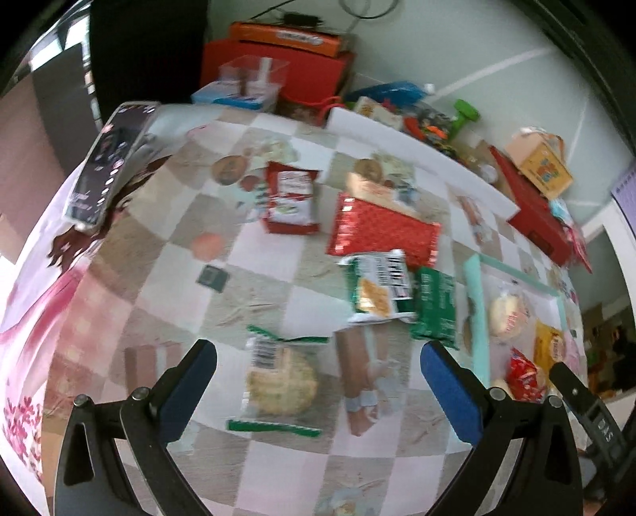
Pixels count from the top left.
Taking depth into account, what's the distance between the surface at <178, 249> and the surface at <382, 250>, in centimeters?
20 centimeters.

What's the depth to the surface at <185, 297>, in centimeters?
18 centimeters.

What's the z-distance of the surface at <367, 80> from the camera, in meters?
0.49 meters.

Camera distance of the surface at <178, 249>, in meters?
0.20 meters.

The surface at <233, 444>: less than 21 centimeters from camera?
Yes.

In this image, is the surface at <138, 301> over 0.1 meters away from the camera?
Yes.

